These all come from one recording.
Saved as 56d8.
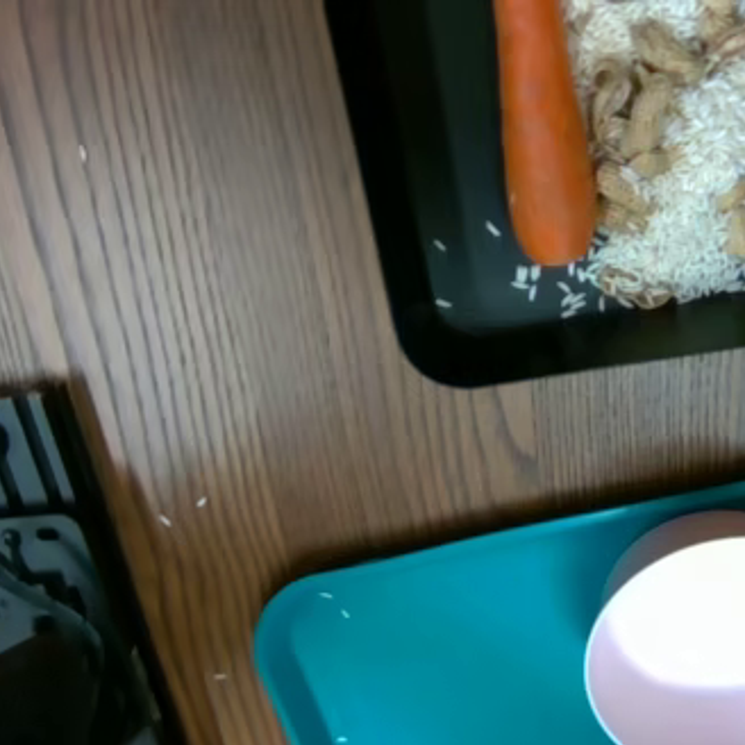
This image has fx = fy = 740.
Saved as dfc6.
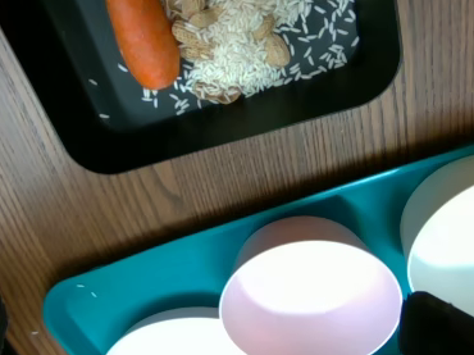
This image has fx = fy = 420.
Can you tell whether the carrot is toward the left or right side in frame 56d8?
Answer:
Right.
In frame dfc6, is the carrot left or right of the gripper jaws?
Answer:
Left.
